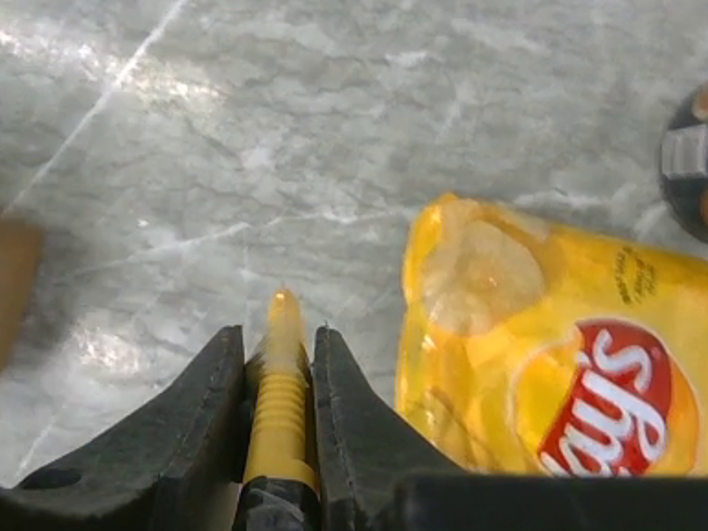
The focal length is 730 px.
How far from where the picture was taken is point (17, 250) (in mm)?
289

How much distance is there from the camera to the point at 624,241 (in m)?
0.294

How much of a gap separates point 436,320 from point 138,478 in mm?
214

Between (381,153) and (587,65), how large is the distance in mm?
93

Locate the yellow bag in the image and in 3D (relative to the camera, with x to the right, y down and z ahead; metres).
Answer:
(604, 373), at (0.093, 0.041, 0.278)

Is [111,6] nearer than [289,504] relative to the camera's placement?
No

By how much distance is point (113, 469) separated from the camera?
7.6 cm

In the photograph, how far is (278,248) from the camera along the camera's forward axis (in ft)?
1.034

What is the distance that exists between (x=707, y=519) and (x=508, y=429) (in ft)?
0.890

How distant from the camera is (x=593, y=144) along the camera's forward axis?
1.023 feet

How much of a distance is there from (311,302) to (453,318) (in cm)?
6.7

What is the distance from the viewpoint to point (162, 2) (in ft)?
1.003

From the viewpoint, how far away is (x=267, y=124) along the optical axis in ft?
1.018

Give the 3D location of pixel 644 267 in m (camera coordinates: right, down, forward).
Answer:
(0.110, 0.001, 0.283)

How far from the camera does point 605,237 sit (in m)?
0.294

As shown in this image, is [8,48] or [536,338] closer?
[536,338]

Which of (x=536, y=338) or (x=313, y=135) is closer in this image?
(x=536, y=338)

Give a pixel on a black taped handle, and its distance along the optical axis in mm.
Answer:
(282, 399), 117 mm

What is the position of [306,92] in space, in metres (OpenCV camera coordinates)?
(-0.021, -0.074, 0.309)
